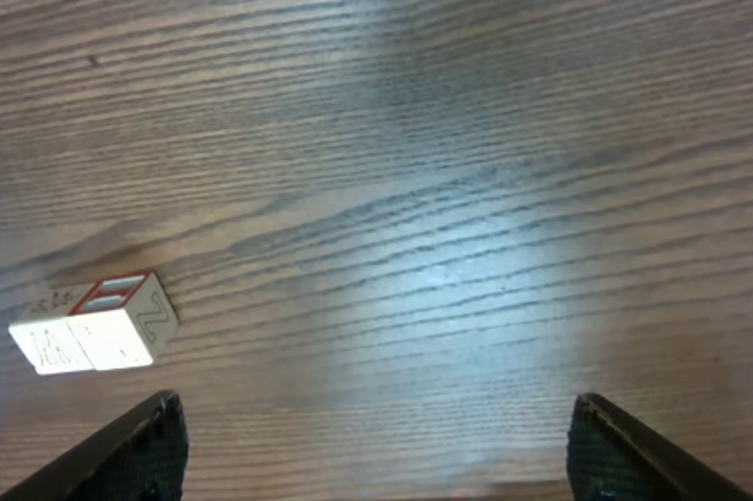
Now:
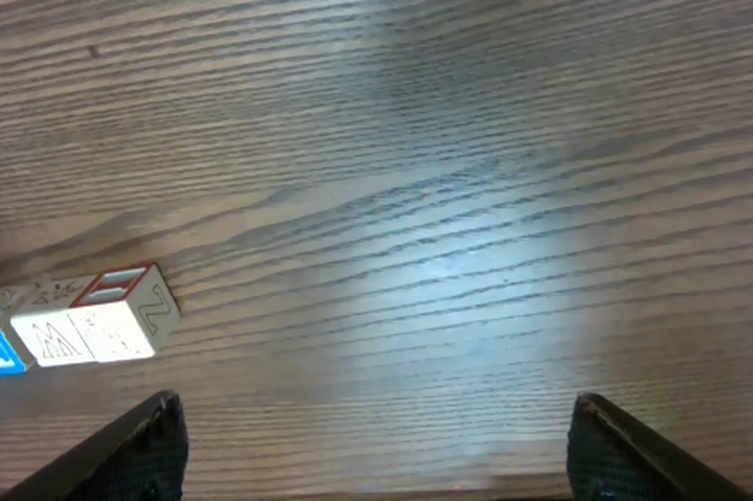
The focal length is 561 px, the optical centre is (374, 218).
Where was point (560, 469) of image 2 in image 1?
[559, 475]
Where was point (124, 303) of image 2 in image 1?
[123, 311]
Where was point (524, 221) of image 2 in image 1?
[522, 229]
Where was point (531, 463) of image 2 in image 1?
[529, 471]
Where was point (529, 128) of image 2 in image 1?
[526, 137]
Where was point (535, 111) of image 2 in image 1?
[531, 120]
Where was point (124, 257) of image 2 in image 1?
[123, 265]
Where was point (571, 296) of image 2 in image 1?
[568, 304]
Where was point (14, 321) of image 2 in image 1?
[12, 329]
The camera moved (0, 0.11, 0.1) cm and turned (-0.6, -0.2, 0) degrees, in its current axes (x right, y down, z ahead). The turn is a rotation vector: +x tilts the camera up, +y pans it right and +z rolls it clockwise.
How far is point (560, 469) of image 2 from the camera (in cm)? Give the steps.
In image 1: (559, 475)
Lens distortion: small
Corrected for the turn = (559, 475) rotated by (0.6, 0.2, 0) degrees = (560, 468)
Disparity in y = 468 - 469 = -1 px, too small to triangulate
Depth ~ 28.9 cm
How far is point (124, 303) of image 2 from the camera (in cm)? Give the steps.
In image 1: (123, 311)
Lens distortion: small
Corrected for the turn = (123, 311) rotated by (0.6, 0.2, 0) degrees = (126, 305)
Disparity in x = 126 - 124 = 2 px, too small to triangulate
Depth ~ 23.1 cm
